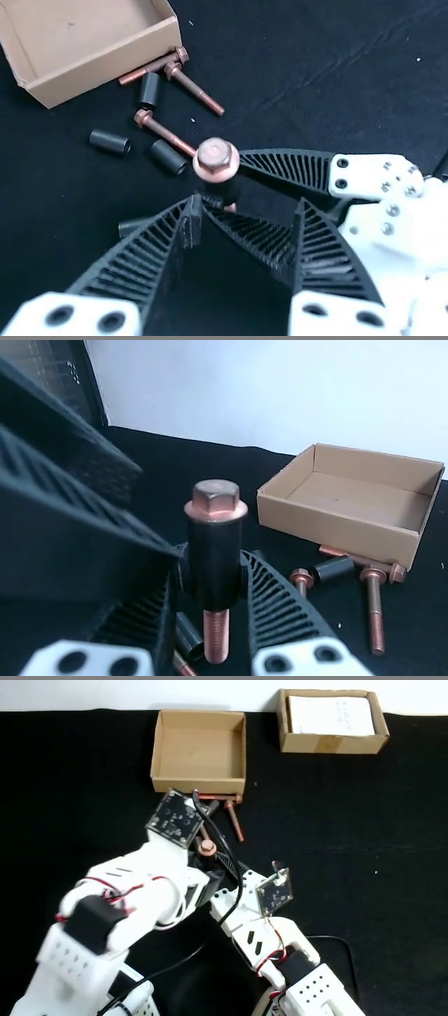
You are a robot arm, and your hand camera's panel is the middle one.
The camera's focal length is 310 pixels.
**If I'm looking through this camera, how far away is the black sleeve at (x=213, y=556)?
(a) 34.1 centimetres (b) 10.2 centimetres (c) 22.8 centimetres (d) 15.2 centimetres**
b

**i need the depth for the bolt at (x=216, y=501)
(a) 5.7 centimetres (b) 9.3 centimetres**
b

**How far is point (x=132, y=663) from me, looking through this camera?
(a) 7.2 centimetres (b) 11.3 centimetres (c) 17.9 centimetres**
a

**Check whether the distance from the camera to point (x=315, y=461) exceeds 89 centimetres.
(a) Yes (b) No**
b

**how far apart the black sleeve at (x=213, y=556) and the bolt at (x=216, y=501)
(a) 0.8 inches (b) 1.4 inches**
a

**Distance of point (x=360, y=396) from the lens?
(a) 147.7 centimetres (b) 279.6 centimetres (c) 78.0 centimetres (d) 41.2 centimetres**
d

